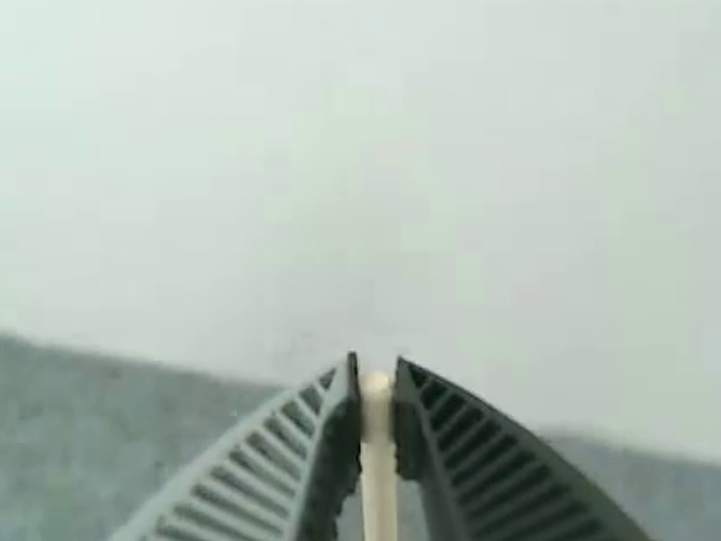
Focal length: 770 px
Prompt: depth of point column 479, row 64
Measure in inches.
Response: 15.6 inches

Prompt: Could you work out the distance between point column 558, row 328 and point column 479, row 64 (inches)?
Response: 8.0 inches

Prompt: Which is closer to where the photo was taken from, point column 30, row 418 or point column 472, row 368?
Response: point column 30, row 418

Prompt: I want to know how far point column 212, row 253 is from the camera. Measure in inches.
Response: 18.2 inches

Prompt: Estimate the distance from the camera to point column 24, row 519. Measure in inches.
Response: 16.1 inches

Prompt: What's the camera's distance to point column 558, row 328 (inches)?
Response: 20.3 inches

